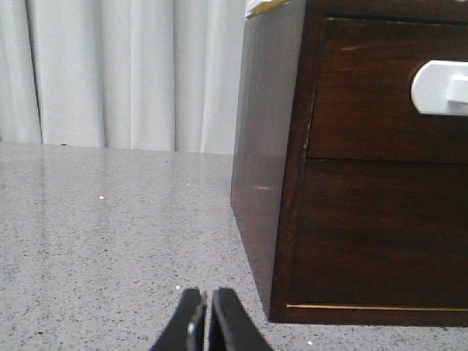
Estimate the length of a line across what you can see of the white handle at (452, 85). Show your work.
True span ≈ 2.9 cm
Edges: (451, 115), (453, 61)
Span in pixels = √((453 - 451)² + (115 - 61)²) = 54 px
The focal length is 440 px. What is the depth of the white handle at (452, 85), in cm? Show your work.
Depth = focal length · true span / span in pixels = 440 · 2.9 / 54 = 23.6 cm
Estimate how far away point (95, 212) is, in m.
0.471
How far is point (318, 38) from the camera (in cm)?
24.4
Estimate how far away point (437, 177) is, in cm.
27.3
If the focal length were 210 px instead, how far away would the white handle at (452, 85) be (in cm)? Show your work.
Depth = focal length · true span / span in pixels = 210 · 2.9 / 54 = 11.3 cm
